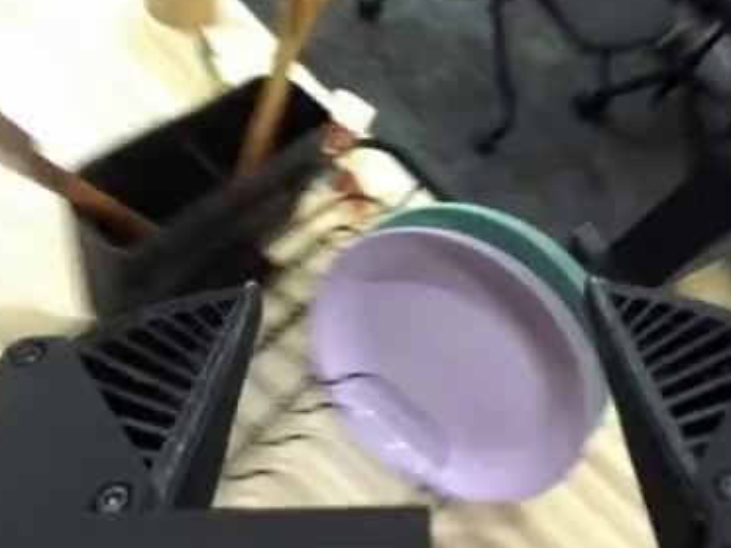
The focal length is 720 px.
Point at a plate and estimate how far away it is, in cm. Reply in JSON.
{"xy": [449, 364], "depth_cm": 42.4}
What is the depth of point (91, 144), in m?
0.495
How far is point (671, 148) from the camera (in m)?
2.369
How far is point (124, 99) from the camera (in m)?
0.525
